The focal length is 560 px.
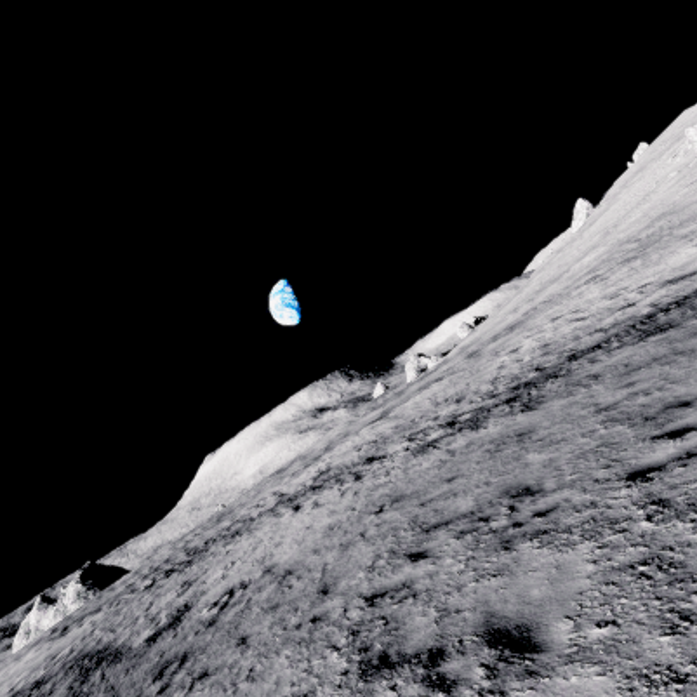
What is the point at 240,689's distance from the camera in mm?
7806

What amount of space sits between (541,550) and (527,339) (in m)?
27.2

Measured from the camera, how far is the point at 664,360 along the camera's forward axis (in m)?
11.8

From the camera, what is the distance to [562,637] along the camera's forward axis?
473cm

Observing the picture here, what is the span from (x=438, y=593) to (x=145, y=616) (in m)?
20.0

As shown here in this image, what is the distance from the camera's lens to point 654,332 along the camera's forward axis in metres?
15.3

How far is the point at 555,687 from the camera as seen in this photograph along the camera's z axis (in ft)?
13.6

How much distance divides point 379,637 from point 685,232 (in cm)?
3007

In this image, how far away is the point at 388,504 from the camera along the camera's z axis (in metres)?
14.4

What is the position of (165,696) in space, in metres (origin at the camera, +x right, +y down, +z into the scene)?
(-3.45, 6.58, 9.63)

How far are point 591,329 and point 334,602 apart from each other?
692 inches

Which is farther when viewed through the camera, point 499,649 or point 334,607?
point 334,607

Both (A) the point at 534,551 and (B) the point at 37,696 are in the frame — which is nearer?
(A) the point at 534,551

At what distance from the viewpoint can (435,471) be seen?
14849mm

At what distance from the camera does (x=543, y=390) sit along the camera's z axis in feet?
55.7

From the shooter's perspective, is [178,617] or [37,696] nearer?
[178,617]

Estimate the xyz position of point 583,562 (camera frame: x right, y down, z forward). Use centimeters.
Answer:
(241, 224, 578)

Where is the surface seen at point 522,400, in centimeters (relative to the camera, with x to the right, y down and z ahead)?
(524, 170, 1741)

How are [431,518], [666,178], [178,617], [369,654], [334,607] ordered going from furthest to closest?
1. [666,178]
2. [178,617]
3. [431,518]
4. [334,607]
5. [369,654]

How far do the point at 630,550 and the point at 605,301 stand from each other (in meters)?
23.9

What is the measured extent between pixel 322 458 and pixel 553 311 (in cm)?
2402

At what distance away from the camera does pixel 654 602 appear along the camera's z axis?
4.52 m

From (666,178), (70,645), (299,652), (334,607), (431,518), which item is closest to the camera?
(299,652)
